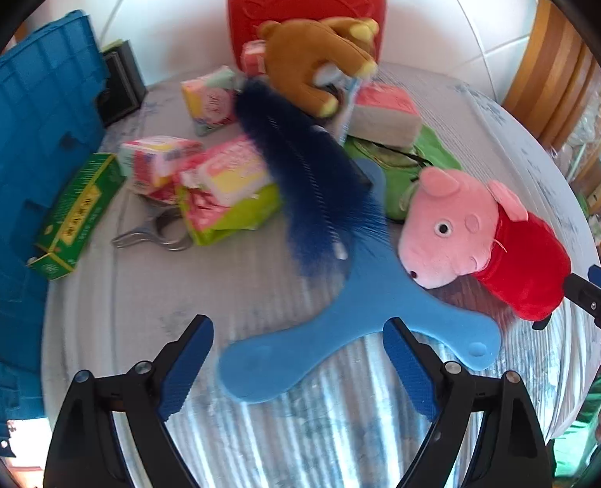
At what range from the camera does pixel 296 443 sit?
139 mm

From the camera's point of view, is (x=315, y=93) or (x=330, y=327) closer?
(x=330, y=327)

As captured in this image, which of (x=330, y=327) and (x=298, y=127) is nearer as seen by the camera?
(x=330, y=327)

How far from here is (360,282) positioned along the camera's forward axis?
7.68 inches

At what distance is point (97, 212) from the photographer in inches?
8.87

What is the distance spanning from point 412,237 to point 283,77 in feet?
0.65

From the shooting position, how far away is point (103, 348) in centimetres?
16.2

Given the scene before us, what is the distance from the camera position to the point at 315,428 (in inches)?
5.73

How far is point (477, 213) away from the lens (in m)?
0.16

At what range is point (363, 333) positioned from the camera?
0.18 meters

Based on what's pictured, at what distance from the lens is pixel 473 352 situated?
16.1 centimetres

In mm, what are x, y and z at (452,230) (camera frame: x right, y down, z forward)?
(122, -12, 164)

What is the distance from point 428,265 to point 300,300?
111mm

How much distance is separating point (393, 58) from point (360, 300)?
68.6 cm

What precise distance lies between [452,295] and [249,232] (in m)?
0.21

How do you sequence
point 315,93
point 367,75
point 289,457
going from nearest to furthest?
point 289,457
point 367,75
point 315,93

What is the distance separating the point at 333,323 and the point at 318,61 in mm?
241

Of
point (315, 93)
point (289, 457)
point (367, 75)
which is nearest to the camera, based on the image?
point (289, 457)

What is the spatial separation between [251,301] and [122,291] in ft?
0.48

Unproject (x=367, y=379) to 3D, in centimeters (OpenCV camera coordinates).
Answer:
(5.5, 10.8, 16.5)

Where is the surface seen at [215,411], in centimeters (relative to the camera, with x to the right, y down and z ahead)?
(-6.9, 13.6, 15.0)

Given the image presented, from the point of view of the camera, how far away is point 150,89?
0.43 m
